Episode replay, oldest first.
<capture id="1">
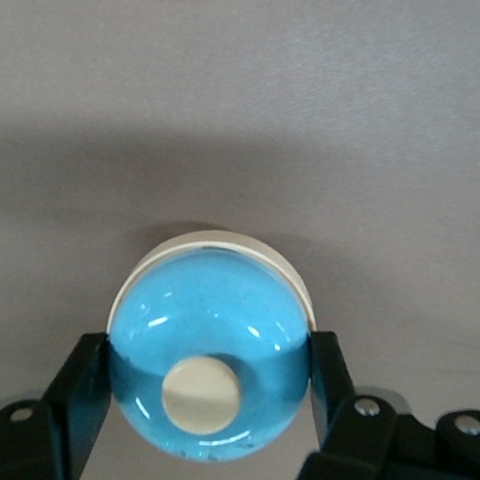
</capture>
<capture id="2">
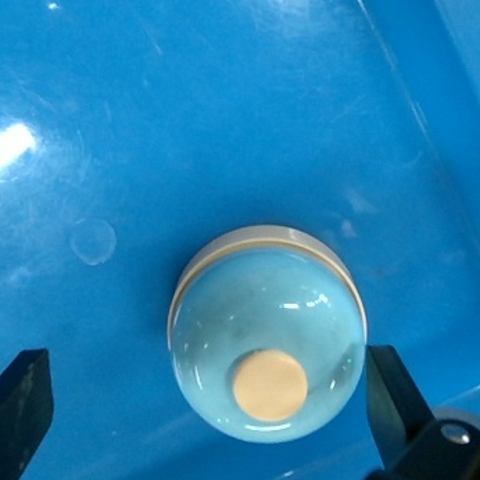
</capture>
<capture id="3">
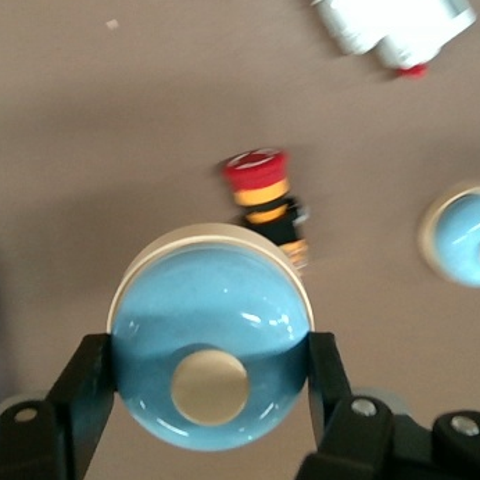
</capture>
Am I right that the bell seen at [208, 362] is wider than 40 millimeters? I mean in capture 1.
yep
